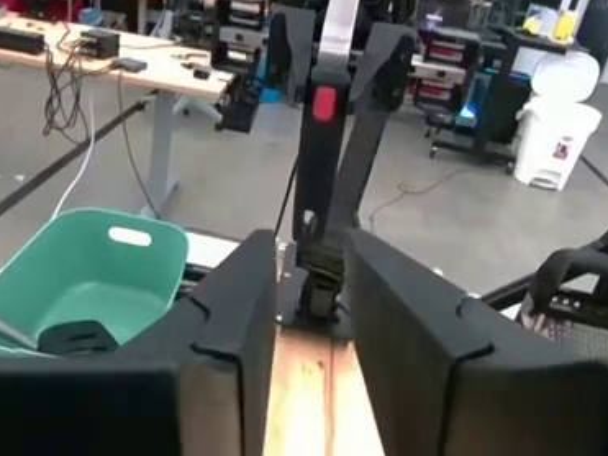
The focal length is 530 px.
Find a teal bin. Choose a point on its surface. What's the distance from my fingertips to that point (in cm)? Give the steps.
Where the fingertips would meet: at (312, 258), depth ≈ 11.0 cm
Teal bin: at (97, 268), depth ≈ 75.9 cm
Forward = object depth - fingertip depth = 75.9 - 11.0 = 64.9 cm
Right of the fingertips ≈ -24.8 cm
Down from the fingertips ≈ 12.8 cm
Total distance = √(forward² + right² + down²) = √(64.9² + (-24.8)² + 12.8²) = 70.6 cm
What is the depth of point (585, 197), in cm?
366.2
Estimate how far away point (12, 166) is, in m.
2.851
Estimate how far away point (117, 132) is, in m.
3.450
